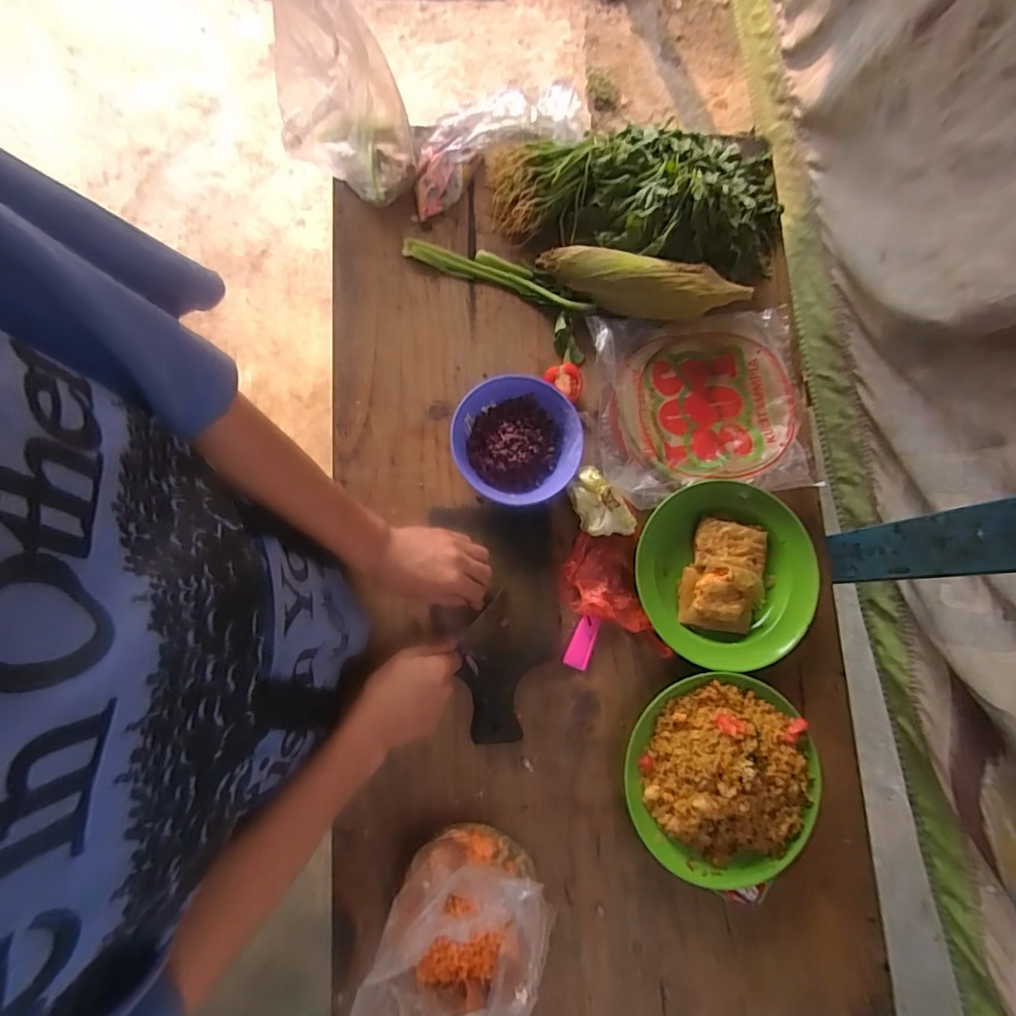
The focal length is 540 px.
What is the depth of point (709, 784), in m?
0.558
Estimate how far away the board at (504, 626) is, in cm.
61.0
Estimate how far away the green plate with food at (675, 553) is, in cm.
63.3
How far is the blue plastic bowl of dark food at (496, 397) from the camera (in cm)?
62.5
